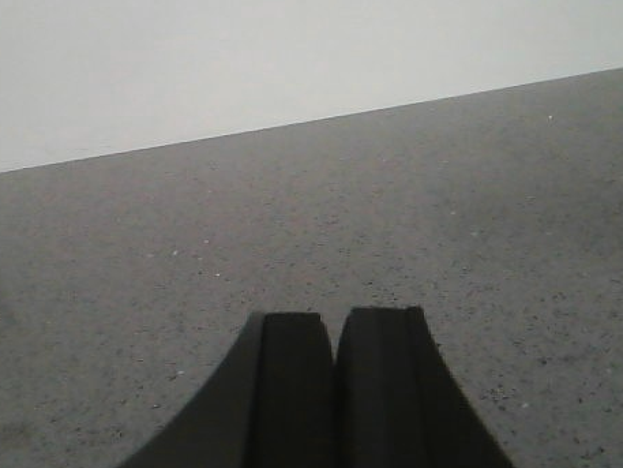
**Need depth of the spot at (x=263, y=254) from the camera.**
43.0 centimeters

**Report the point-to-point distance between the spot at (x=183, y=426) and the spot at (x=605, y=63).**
70.9 centimeters

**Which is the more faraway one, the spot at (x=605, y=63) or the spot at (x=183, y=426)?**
The spot at (x=605, y=63)

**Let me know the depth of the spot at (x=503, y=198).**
44.7 centimeters

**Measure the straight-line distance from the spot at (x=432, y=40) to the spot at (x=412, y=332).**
60.6 centimeters

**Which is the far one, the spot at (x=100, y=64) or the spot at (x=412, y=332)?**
The spot at (x=100, y=64)

